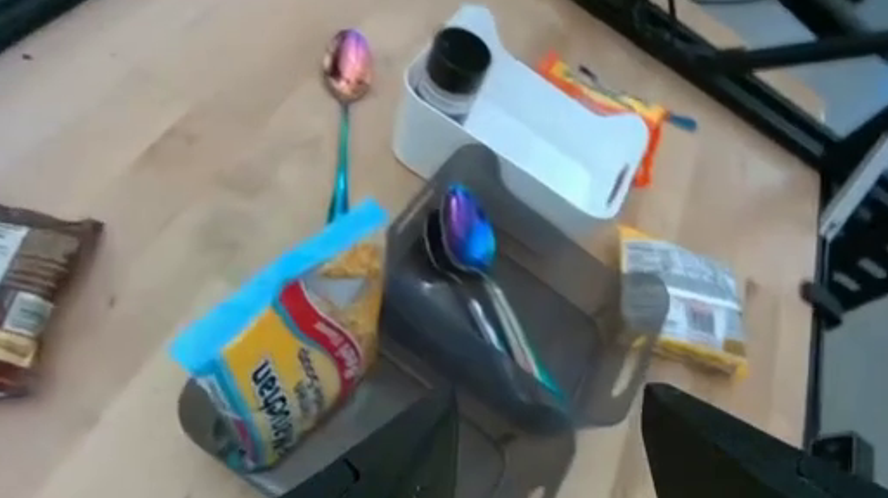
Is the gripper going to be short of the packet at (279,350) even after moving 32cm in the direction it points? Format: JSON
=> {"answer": false}
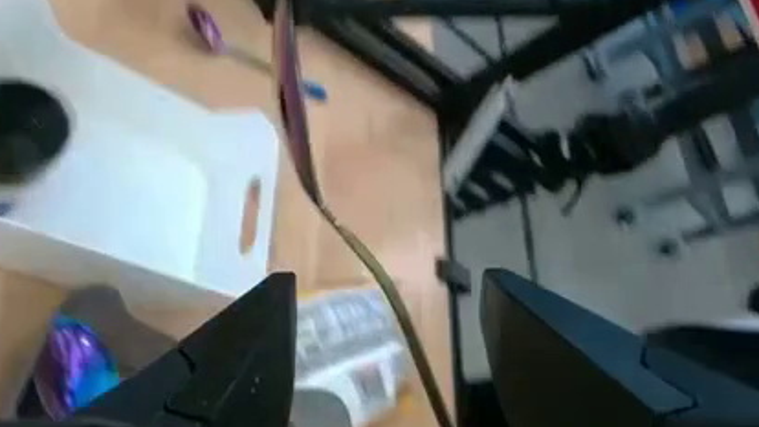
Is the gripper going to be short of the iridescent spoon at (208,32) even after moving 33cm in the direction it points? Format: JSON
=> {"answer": true}
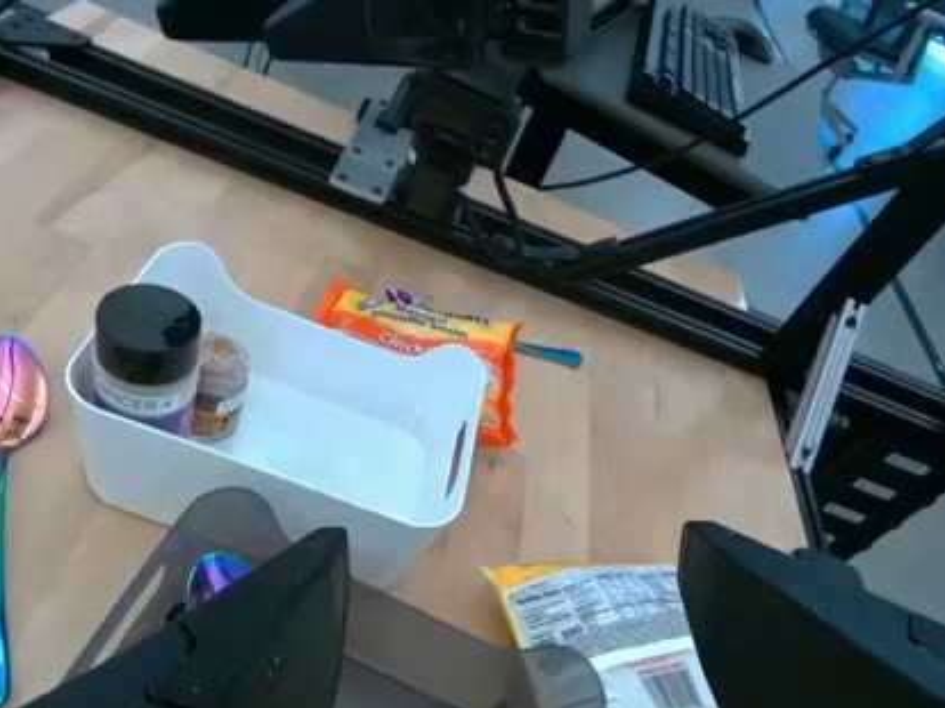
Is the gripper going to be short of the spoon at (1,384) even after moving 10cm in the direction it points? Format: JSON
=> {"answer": true}
